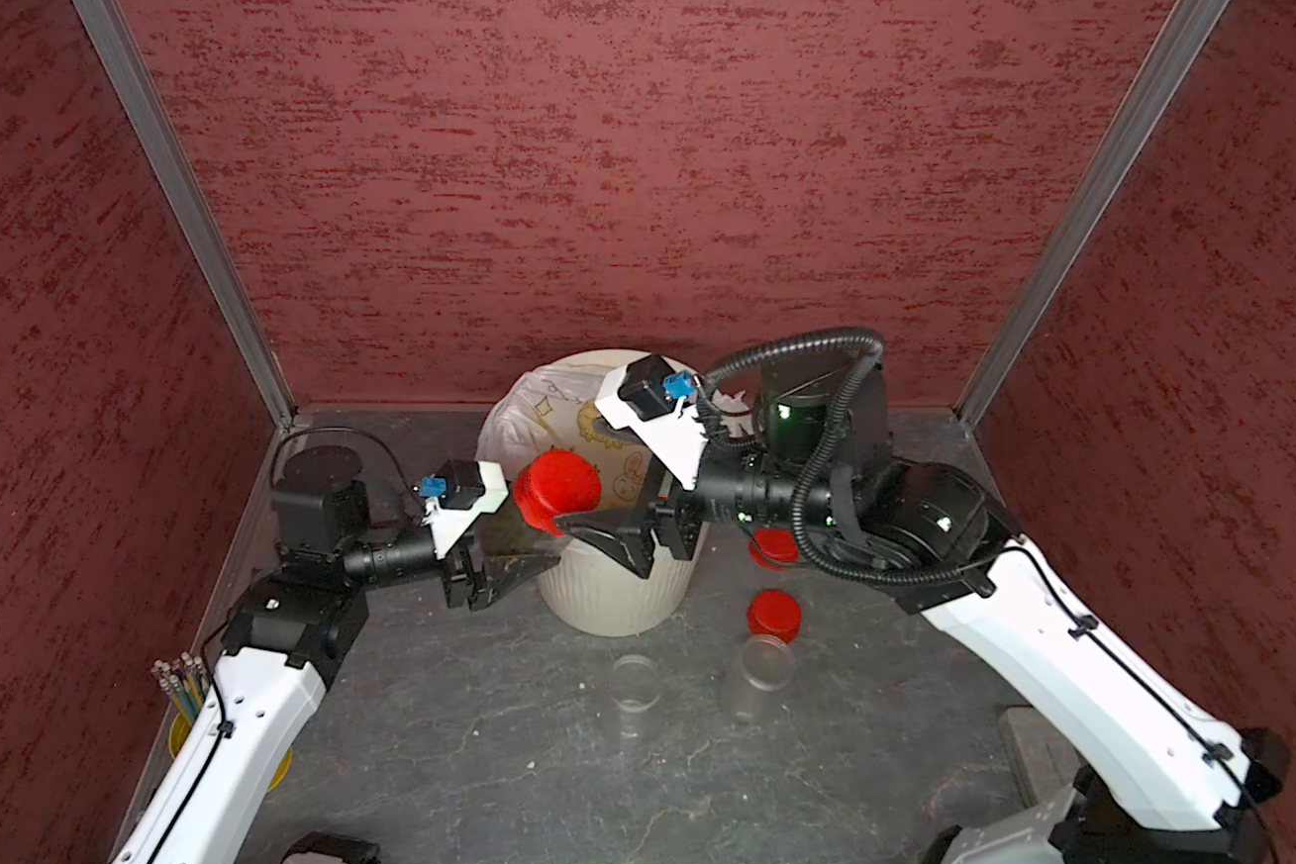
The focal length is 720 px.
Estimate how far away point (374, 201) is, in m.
0.971
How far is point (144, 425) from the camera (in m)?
0.882
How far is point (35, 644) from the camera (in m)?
0.721
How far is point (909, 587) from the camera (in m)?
0.416
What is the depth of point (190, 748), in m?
0.453
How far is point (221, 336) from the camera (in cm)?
109.1
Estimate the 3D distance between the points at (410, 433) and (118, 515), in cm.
45.9
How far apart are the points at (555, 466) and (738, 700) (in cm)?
46.3
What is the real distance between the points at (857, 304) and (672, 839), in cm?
79.8
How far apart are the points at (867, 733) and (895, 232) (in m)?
0.678
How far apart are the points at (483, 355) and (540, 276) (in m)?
0.184
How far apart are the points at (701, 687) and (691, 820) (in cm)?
16.3
